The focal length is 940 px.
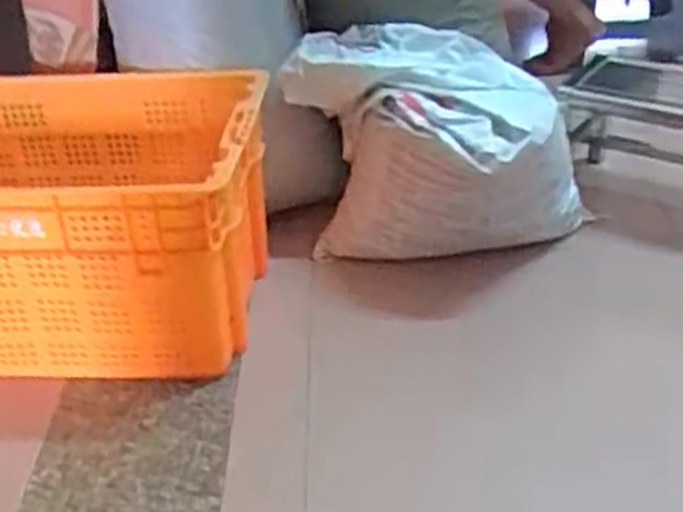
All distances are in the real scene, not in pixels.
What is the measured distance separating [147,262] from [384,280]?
540 millimetres

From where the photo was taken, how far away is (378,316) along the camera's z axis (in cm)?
175.3

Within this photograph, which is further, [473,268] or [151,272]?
[473,268]

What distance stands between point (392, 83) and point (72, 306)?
591 millimetres

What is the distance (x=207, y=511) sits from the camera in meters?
1.122

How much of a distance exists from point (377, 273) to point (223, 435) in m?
0.486

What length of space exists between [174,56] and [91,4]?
15.5cm

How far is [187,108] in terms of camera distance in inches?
57.35

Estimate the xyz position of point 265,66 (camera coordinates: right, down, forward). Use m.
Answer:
(-0.118, -0.294, 1.455)

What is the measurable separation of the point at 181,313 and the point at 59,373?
9.14 inches

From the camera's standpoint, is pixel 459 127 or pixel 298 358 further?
pixel 298 358

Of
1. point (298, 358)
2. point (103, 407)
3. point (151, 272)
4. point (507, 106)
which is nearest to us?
point (151, 272)

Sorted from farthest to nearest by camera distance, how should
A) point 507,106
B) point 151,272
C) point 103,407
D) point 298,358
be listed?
point 298,358, point 507,106, point 103,407, point 151,272

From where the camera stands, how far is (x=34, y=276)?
1.242m

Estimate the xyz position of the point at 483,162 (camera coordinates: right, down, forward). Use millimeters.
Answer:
(206, -136, 1379)

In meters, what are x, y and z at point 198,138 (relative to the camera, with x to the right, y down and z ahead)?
(-0.224, -0.184, 1.471)

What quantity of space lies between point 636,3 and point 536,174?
4.923ft

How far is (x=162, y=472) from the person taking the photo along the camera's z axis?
1.184 metres

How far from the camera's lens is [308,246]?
64.84 inches

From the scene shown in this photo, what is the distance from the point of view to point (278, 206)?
1.697m

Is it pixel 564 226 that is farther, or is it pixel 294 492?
pixel 294 492

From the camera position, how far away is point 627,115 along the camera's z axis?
5.395 ft

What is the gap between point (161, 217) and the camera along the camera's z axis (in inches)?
45.11
